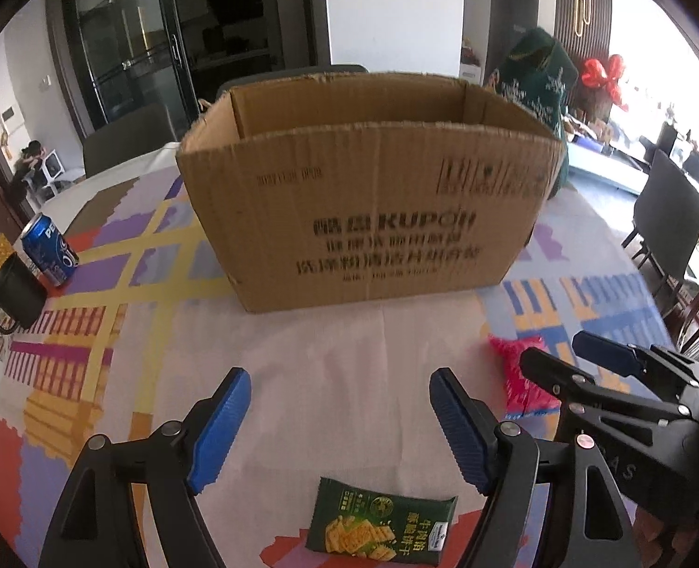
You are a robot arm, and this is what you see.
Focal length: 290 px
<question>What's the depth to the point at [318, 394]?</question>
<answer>190 millimetres</answer>
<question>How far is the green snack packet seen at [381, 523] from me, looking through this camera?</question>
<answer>126 millimetres</answer>
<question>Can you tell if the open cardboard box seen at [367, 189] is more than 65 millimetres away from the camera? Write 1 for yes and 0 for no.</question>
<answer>1</answer>
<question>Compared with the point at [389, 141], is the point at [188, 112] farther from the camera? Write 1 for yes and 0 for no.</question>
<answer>1</answer>
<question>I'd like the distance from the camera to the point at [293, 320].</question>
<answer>229 millimetres</answer>
